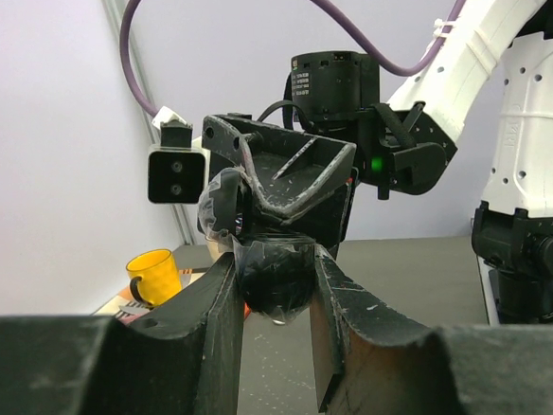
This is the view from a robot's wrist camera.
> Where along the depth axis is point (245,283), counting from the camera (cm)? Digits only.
11.9
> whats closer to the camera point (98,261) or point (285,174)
point (285,174)
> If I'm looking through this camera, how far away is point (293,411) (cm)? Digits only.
41.9
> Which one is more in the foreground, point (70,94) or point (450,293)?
point (450,293)
